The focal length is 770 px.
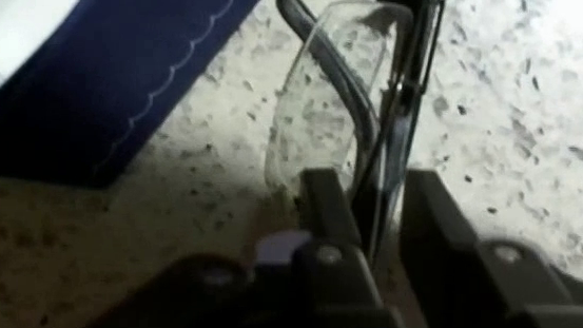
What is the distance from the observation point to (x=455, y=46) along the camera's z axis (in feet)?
0.668

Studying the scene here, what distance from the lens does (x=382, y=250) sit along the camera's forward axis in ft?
0.659

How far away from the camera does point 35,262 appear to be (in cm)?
22.2

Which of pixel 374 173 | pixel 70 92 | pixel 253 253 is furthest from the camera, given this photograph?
pixel 253 253

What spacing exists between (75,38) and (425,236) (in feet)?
0.269

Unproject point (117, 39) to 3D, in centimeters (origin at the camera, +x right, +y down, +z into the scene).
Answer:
(-3.9, -2.8, 16.8)

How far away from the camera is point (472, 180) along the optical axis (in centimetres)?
20.7

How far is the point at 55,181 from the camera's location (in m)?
0.191

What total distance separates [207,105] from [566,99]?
0.093 meters

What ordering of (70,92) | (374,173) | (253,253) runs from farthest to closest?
(253,253), (374,173), (70,92)

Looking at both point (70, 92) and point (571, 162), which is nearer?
point (70, 92)

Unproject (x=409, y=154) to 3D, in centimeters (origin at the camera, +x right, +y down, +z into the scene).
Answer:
(3.1, -0.3, 20.8)

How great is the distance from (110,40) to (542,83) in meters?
0.110

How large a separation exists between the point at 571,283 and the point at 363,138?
73mm

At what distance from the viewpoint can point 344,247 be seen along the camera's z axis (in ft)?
0.435

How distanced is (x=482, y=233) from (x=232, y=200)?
0.067 m

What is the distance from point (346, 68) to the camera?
19.7 cm

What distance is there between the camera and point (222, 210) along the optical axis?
0.214 metres

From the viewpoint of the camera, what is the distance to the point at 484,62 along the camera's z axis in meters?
0.203

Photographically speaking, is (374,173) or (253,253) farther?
(253,253)

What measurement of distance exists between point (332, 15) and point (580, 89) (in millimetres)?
65

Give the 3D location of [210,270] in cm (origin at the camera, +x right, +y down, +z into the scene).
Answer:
(-1.3, 1.6, 12.0)

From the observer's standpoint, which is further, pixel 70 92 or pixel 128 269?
pixel 128 269
